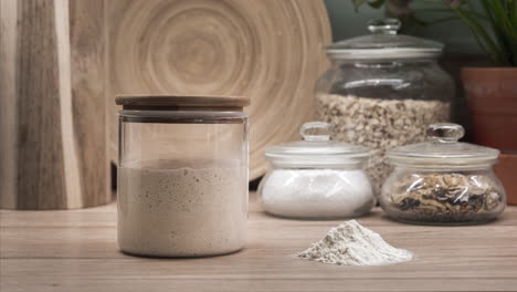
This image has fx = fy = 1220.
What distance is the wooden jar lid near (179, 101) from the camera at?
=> Looks like 0.96 metres.
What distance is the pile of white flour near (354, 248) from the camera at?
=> Looks like 0.96 metres.
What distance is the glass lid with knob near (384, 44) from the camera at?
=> Looks like 1.26 metres.
